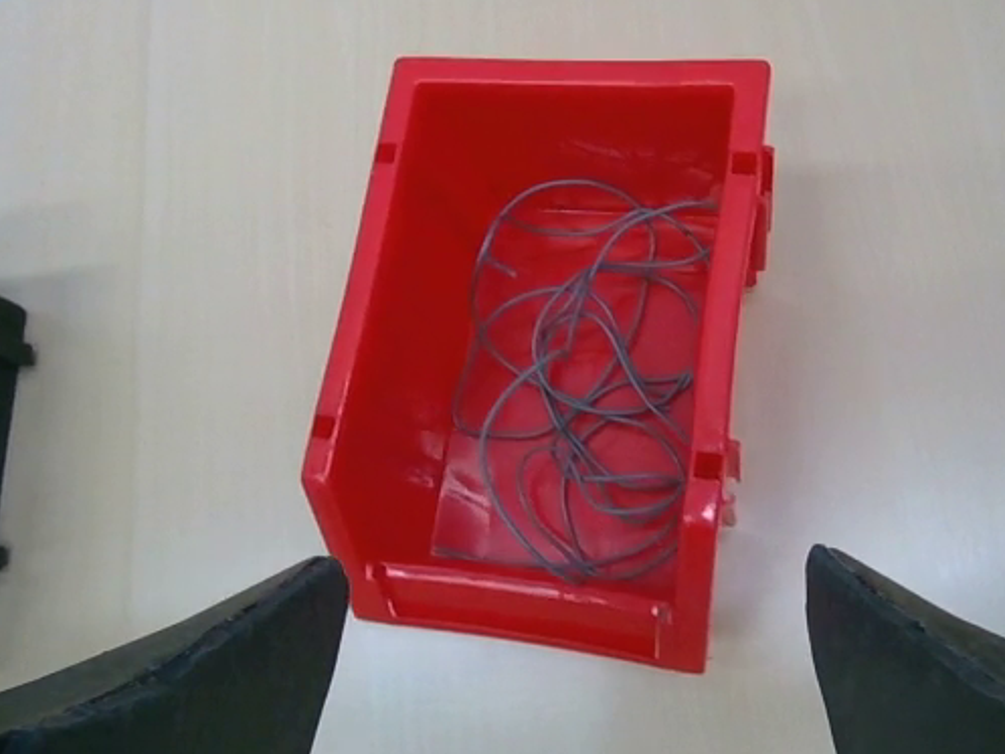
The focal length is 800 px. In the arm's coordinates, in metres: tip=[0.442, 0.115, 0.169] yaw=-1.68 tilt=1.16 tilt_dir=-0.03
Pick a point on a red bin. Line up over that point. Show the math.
Red bin: at (478, 130)
Spot straight below the gripper: (640, 615)
Error right in the picture ≈ -0.046 m
Error up in the picture ≈ 0.155 m
Picture right, in the arm's axes = (cos(yaw), sin(yaw)) = (cos(-1.68), sin(-1.68)) = (-0.109, -0.994)
Picture up, in the arm's axes = (-sin(yaw), cos(yaw)) = (0.994, -0.109)
Move = error right * picture right + error up * picture up = -0.046 * (-0.109, -0.994) + 0.155 * (0.994, -0.109) = (0.159, 0.029) m
Target = tip + move = (0.442, 0.115) + (0.159, 0.029) = (0.601, 0.144) m
Distance to move = sqrt(0.159^2 + 0.029^2) = 0.162 m
Already lined up (within 0.02 m)? 0.162 >= 0.02, so no
